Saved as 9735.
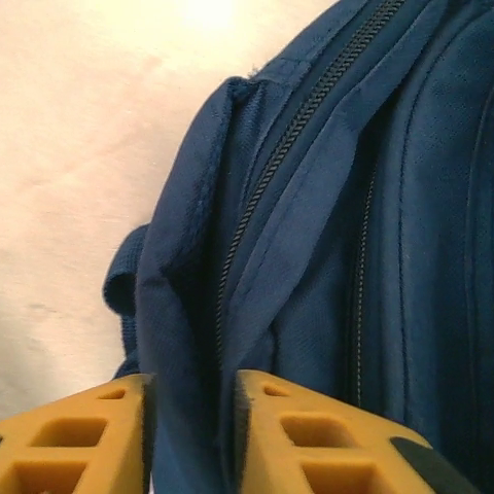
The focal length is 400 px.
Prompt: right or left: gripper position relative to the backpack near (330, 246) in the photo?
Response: left

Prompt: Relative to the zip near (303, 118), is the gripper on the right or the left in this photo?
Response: left

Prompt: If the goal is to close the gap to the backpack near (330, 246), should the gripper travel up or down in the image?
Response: up

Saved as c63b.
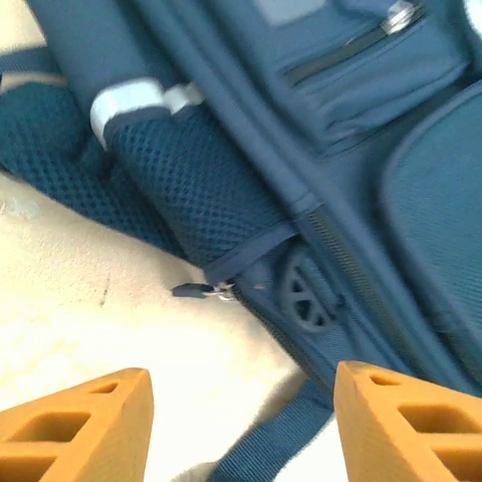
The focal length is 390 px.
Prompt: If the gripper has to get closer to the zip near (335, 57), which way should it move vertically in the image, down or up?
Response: up

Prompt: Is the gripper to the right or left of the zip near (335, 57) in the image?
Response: left

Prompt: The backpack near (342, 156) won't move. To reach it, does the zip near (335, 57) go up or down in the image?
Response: down

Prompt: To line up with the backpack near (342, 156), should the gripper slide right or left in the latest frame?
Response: right

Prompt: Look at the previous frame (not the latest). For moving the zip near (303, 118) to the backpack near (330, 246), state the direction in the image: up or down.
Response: down

